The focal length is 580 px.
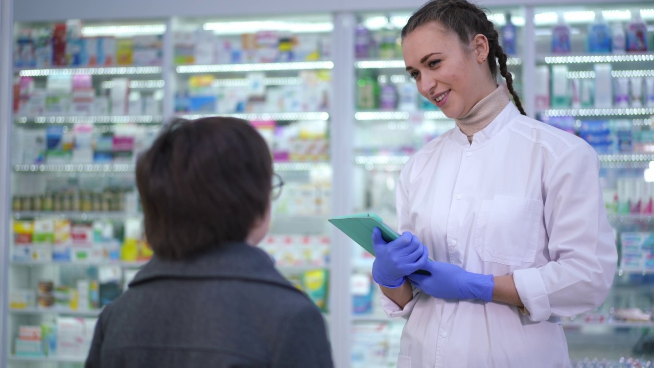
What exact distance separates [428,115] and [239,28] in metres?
1.70

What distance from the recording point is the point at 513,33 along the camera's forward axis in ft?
13.9

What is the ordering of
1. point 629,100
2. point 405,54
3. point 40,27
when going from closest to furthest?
point 405,54 → point 629,100 → point 40,27

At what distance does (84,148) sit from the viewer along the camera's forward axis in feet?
15.6

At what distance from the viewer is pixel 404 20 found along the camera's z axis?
14.9 ft

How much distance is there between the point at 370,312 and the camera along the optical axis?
4473 mm

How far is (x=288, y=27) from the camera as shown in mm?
4719

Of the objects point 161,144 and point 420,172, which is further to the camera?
point 420,172

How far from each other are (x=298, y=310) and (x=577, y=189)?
3.01 ft

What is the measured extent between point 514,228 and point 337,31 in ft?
10.2

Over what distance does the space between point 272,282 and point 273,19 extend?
394 centimetres

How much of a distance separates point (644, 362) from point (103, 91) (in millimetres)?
4626

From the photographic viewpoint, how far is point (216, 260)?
39.9 inches

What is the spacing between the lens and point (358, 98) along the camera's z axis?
14.8ft

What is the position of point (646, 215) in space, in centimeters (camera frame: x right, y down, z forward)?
(221, 22, 405)

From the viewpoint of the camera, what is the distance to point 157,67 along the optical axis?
4719 millimetres

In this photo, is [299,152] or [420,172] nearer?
[420,172]

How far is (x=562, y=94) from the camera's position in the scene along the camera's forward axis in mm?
4234

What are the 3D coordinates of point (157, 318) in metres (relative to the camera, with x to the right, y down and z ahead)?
(-0.29, 0.23, 1.01)

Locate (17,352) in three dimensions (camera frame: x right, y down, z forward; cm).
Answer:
(-249, 136, 470)

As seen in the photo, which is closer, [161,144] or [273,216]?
[161,144]

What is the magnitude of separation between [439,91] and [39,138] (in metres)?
4.07

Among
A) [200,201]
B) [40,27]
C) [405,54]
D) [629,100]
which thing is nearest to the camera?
[200,201]
